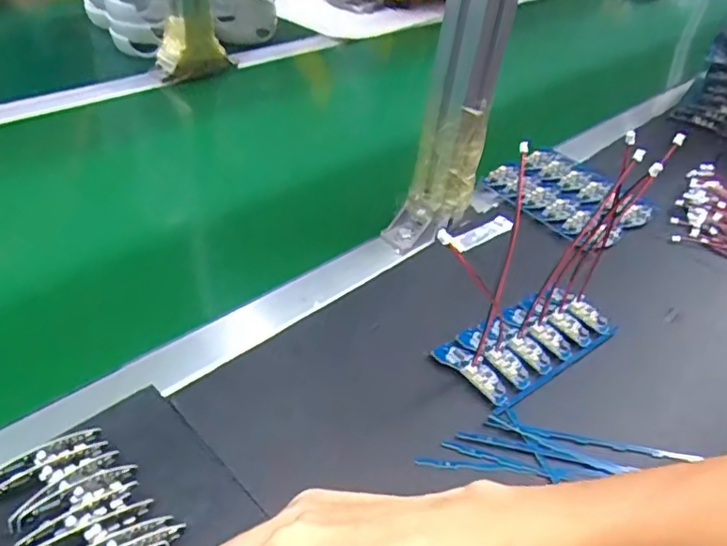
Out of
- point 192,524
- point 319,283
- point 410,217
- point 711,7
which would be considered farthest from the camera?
point 711,7

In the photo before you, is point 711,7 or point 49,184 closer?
point 49,184

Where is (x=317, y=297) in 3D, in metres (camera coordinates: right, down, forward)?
(-0.039, 0.021, 0.505)

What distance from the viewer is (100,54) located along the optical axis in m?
0.918

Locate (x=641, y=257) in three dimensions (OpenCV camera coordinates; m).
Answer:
(0.270, -0.015, 0.573)

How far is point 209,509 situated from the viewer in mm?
344

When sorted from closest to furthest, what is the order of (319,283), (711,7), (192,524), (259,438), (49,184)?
(192,524) < (259,438) < (319,283) < (49,184) < (711,7)

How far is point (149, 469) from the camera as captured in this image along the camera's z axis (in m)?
0.360

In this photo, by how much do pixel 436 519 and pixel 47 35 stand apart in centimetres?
97.9

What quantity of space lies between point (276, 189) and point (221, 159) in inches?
3.86

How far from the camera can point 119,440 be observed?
371 mm

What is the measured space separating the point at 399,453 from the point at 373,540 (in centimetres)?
15.9

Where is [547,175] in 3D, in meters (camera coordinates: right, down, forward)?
(0.210, -0.112, 0.675)

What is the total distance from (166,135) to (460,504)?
0.746 m

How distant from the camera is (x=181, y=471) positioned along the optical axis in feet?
1.188

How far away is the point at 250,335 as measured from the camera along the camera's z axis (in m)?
0.464

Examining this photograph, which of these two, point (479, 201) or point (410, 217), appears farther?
point (479, 201)

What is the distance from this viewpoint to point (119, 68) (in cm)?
91.8

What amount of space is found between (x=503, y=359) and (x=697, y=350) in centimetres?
18.6

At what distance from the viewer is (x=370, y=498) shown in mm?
265

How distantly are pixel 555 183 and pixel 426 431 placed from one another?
36.7 centimetres

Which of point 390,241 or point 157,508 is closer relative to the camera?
point 157,508

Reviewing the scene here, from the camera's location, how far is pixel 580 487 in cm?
28.8
